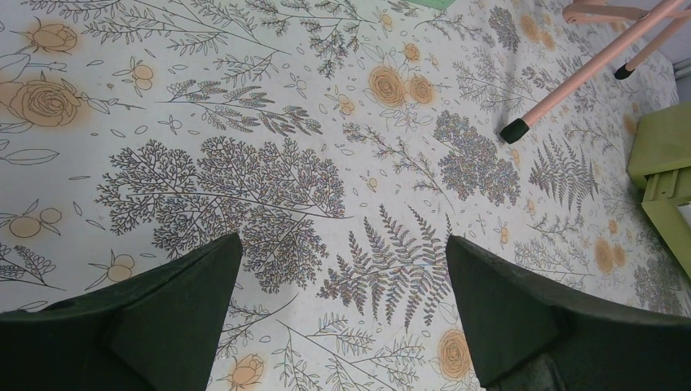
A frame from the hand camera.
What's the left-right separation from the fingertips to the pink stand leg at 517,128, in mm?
right: 181
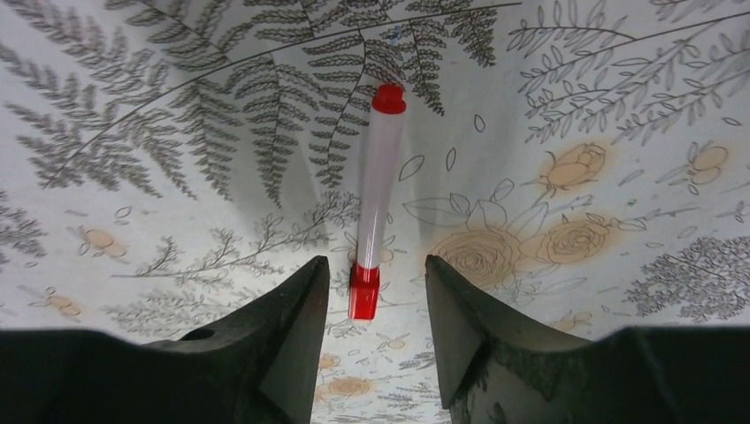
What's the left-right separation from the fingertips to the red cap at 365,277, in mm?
left: 4
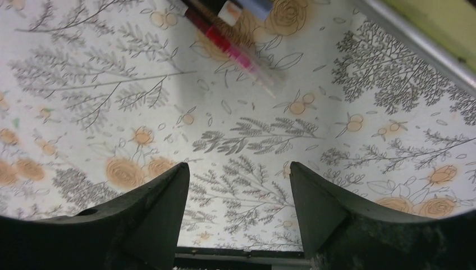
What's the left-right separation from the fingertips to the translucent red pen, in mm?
right: 15
